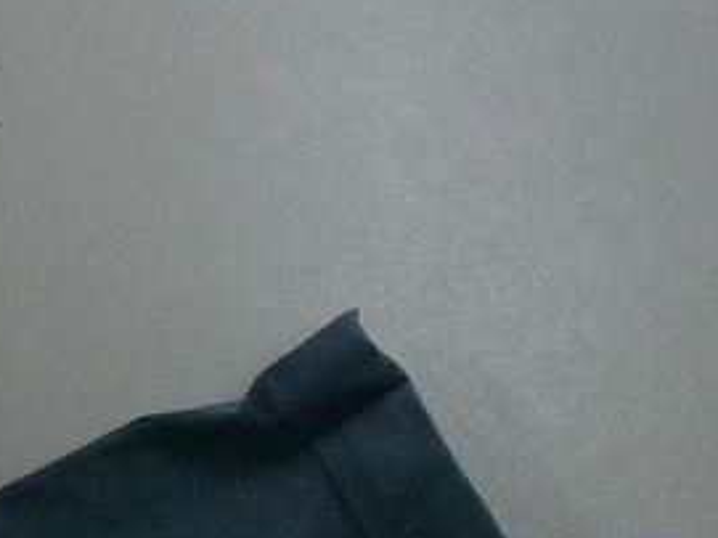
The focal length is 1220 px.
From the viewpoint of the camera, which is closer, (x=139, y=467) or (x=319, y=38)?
(x=139, y=467)

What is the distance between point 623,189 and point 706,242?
23 millimetres

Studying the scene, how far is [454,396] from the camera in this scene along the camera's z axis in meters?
0.262

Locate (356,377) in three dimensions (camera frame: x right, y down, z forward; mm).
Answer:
(-1, 23, 262)

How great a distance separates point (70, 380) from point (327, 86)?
4.06 inches

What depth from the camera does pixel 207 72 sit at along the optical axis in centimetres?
32.1

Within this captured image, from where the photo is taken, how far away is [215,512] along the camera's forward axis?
24.3cm

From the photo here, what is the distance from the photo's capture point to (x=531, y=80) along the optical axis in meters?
0.314

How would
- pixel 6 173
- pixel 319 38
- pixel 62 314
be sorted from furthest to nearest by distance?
1. pixel 319 38
2. pixel 6 173
3. pixel 62 314

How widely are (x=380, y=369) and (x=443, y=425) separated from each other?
1.8 centimetres

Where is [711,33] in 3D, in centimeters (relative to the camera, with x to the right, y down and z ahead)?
(9.1, -6.1, 32.0)

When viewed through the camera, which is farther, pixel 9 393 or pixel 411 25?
pixel 411 25

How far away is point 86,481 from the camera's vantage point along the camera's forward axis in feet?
0.812

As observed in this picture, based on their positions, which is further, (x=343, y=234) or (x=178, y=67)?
(x=178, y=67)

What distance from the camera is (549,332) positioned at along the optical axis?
0.885ft

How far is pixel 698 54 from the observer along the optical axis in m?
0.316

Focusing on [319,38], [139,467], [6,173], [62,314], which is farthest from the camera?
[319,38]

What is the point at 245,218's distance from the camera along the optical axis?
292 mm

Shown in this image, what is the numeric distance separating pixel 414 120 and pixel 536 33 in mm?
44

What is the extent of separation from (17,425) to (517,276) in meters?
0.115

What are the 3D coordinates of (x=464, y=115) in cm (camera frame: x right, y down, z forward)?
(2.6, -3.9, 30.8)

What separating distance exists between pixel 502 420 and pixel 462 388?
11 mm

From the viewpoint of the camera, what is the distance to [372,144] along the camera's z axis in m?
0.304
